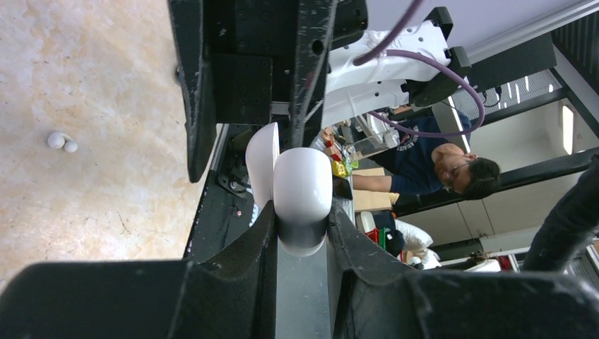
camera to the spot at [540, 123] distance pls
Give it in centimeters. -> approximately 412.8 cm
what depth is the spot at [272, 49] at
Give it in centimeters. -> approximately 19.7 cm
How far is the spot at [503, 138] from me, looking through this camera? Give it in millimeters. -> approximately 4311 mm
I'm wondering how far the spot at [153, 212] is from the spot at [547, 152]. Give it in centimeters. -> approximately 495.2 cm
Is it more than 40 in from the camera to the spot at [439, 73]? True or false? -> false
